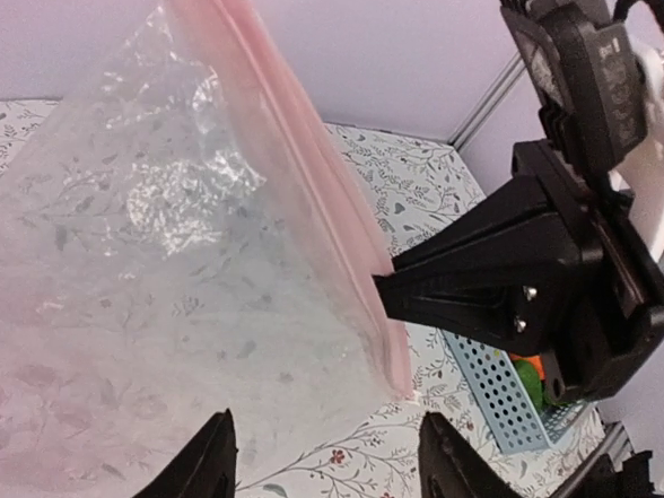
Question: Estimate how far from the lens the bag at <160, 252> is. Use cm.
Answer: 39.3 cm

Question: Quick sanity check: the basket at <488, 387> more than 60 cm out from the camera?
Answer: No

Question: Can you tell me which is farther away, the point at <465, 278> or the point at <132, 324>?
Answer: The point at <132, 324>

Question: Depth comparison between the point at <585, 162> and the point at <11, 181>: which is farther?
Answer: The point at <11, 181>

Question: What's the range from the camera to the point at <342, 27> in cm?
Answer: 52.9 cm

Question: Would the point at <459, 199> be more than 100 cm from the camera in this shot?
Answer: No

